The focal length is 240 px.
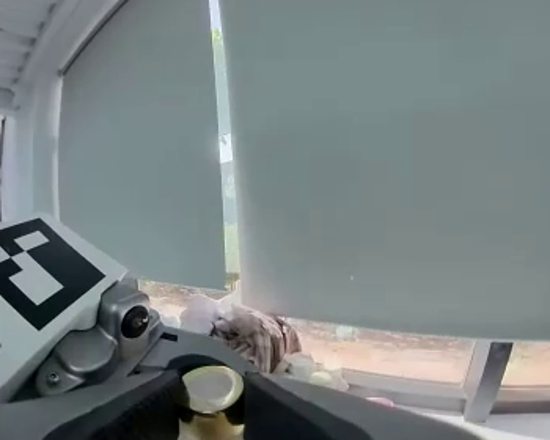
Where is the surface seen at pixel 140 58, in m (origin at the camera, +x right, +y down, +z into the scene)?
(-0.658, -0.904, 1.045)

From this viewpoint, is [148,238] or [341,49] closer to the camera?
[341,49]

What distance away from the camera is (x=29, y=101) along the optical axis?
58.77 inches

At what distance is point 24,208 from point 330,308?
2.558m

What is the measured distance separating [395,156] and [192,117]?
728mm

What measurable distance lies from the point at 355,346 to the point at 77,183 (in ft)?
6.391

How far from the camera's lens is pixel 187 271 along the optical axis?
2.893 ft

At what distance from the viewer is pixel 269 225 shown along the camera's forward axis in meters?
0.778

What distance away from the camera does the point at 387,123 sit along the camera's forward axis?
0.644 m

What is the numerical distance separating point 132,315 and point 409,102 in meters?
0.776

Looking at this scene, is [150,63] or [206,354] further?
[150,63]

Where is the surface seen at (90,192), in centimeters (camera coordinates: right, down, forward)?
(-116.9, -22.0, 124.5)

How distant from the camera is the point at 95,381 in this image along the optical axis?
67 millimetres

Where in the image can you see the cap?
[214, 395]

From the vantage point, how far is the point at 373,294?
0.650m

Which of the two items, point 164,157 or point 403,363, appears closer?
point 403,363

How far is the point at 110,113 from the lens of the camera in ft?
3.774

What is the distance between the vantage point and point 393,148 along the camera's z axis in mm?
639
